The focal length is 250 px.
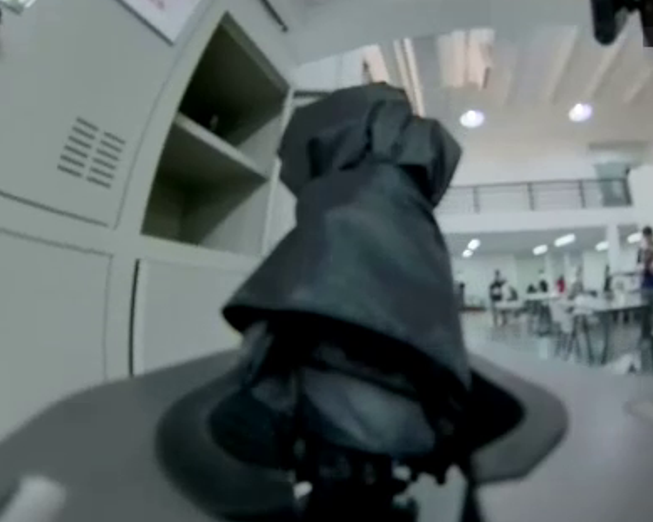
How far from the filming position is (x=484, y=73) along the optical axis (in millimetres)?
2967

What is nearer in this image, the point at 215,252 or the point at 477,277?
the point at 215,252

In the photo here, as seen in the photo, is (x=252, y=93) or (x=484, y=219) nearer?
(x=252, y=93)

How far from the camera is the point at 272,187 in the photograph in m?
0.519

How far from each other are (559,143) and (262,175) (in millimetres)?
6569

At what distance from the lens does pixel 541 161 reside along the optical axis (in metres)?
4.137

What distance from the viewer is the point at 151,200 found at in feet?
2.155

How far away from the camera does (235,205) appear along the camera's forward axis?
0.622 metres

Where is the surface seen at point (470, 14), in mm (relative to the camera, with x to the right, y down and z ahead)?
(674, -1174, 737)

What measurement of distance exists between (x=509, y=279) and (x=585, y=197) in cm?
268.8

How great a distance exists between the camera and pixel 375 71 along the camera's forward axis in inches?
125.71

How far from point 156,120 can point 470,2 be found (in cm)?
139.7

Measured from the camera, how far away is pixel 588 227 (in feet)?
12.539

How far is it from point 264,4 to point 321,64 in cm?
67.9

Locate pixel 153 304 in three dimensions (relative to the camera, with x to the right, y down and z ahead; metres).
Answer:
(-0.221, 0.062, 0.304)

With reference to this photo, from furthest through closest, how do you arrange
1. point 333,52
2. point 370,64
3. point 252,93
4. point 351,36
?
1. point 370,64
2. point 333,52
3. point 351,36
4. point 252,93

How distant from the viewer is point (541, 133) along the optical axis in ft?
12.848
